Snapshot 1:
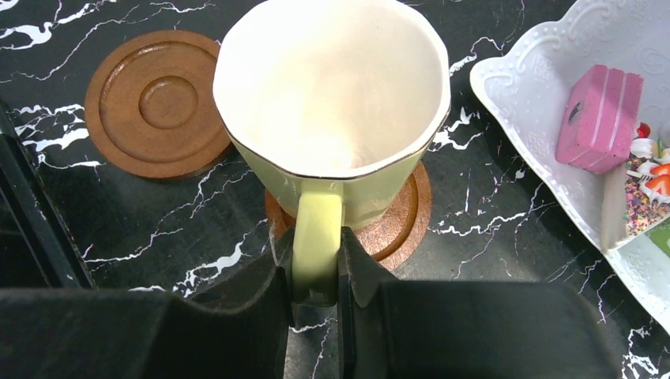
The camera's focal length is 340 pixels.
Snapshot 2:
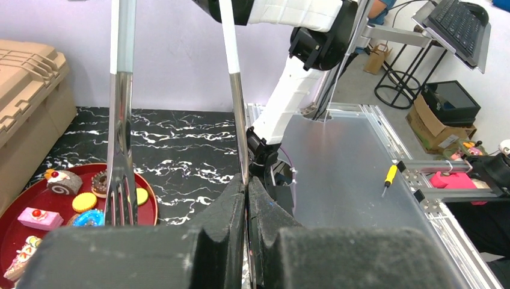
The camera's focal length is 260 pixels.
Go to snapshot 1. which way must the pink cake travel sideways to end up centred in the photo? left
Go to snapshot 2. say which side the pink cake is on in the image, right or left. left
